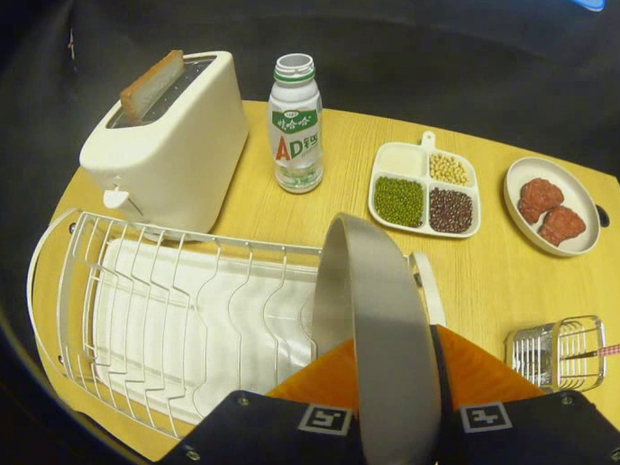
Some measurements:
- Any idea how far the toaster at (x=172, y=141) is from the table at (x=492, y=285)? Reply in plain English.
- Roughly 39.7 cm.
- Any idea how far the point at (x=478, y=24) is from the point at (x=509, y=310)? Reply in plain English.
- Roughly 51.6 cm.
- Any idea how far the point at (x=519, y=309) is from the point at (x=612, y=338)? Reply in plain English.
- Roughly 20.0 cm.
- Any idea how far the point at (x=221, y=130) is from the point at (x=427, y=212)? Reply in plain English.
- Roughly 28.3 cm.
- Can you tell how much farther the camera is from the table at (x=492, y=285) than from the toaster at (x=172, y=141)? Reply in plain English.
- The table at (x=492, y=285) is 7.1 cm farther back.
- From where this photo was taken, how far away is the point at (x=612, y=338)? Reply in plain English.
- The depth is 23.6 cm.
